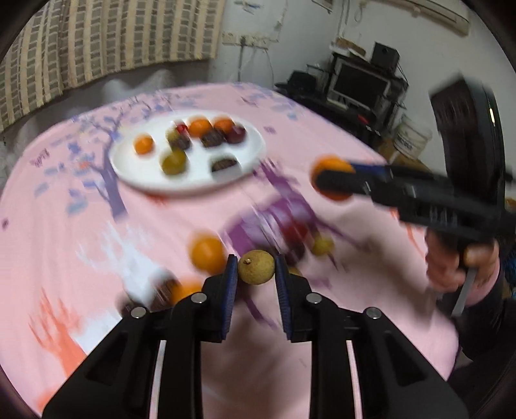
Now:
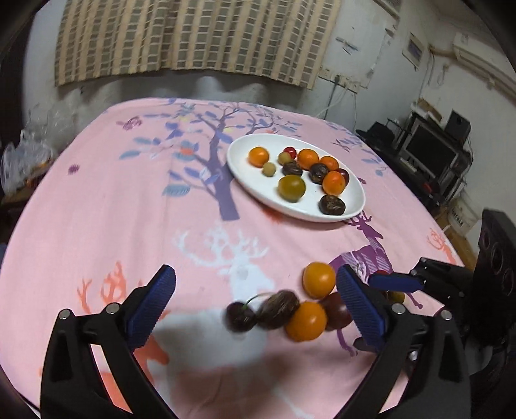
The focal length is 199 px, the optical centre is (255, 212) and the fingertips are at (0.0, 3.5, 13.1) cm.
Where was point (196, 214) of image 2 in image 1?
[92, 223]
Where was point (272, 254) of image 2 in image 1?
[159, 238]
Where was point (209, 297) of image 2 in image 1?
[107, 296]
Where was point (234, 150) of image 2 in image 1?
[121, 146]
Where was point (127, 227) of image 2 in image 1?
[45, 255]
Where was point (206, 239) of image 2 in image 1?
[100, 243]
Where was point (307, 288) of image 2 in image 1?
[193, 262]
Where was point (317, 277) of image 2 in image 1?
[197, 249]
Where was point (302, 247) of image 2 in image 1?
[192, 220]
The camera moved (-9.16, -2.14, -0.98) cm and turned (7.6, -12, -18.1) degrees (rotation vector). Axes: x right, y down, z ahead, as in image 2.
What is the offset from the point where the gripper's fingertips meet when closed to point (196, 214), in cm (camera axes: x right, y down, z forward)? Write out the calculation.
In image 1: (92, 223)
Lens distortion: too large to triangulate
Depth by eye ≈ 24.2 cm
Right of the camera ≈ -7.4 cm
Down from the camera ≈ 0.3 cm
From the fingertips = (right, down, depth) - fingertips = (-7.4, 0.3, 24.2) - (0.0, 3.5, 13.1) = (-7.4, -3.2, 11.1) cm
If I closed now, would that point be between the fingertips? no
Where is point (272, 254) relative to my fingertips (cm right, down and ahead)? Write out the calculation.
In image 1: (159, 238)
Lens distortion: too large to triangulate
Depth by eye ≈ 22.5 cm
Right of the camera ≈ 2.0 cm
Down from the camera ≈ 4.9 cm
From the fingertips = (right, down, depth) - fingertips = (2.0, 4.9, 22.5) - (0.0, 3.5, 13.1) = (2.0, 1.4, 9.4) cm
If I closed now, would that point be between the fingertips? no
